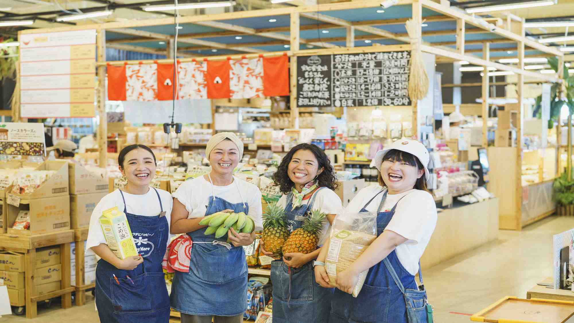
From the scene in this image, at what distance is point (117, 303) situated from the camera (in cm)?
320

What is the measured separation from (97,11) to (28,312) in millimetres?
7092

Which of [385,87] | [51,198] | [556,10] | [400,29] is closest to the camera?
[51,198]

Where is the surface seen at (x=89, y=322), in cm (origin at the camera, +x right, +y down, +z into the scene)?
(-176, 143, 526)

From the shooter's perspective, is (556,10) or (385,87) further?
(556,10)

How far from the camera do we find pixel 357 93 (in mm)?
7324

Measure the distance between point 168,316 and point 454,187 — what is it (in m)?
5.91

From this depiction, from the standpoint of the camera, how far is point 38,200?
5371mm

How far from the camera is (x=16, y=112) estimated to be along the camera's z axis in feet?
28.6

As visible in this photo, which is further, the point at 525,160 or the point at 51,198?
the point at 525,160

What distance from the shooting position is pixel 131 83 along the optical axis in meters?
8.56

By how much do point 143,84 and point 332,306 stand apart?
6.29 metres

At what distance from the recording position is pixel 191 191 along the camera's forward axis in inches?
133

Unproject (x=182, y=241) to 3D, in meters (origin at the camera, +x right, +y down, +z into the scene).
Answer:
(-0.60, 0.46, 3.37)

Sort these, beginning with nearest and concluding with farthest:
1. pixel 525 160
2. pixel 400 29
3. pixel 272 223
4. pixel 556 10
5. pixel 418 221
pixel 418 221, pixel 272 223, pixel 400 29, pixel 525 160, pixel 556 10

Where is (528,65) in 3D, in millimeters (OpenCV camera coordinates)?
(8123, -3234, 19891)

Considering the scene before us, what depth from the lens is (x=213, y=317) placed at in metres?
3.47

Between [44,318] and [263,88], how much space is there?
151 inches

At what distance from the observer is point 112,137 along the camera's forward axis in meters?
12.0

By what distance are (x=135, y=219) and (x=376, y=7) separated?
5227 millimetres

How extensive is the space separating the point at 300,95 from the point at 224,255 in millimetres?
4448

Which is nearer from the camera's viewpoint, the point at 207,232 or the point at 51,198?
the point at 207,232

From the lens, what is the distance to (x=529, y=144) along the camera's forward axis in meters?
11.3
